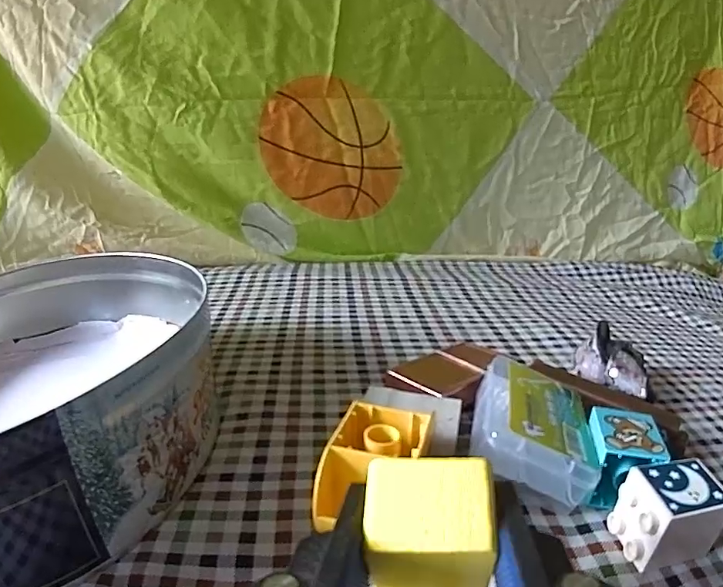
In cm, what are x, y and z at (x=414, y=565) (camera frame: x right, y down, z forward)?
(1.0, 5.7, 8.7)

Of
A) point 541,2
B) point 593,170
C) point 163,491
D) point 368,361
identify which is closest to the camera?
point 163,491

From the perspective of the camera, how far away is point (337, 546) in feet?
0.272

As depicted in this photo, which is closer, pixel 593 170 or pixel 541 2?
pixel 541 2

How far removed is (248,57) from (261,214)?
0.175 meters

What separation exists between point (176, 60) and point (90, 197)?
0.175m

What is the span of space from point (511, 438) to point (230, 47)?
452 mm

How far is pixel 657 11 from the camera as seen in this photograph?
1.537 feet

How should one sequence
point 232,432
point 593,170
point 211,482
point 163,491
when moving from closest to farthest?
point 163,491 → point 211,482 → point 232,432 → point 593,170

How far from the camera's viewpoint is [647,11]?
468 mm

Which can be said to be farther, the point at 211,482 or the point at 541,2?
the point at 541,2

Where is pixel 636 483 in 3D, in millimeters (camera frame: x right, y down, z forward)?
(105, 70, 147)

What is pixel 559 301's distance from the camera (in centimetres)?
45.0

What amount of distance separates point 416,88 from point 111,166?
13.34 inches

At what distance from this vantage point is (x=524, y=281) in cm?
50.5

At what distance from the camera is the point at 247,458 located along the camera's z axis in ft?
0.682

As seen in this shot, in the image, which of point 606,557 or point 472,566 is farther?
point 606,557

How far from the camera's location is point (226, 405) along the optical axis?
0.252 meters

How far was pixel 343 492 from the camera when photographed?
0.147 meters

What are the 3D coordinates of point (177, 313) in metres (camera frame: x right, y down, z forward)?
(-0.125, 0.010, 0.305)

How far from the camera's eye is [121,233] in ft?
1.610

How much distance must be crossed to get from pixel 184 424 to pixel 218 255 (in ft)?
1.213

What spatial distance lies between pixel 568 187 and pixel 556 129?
3.08 inches
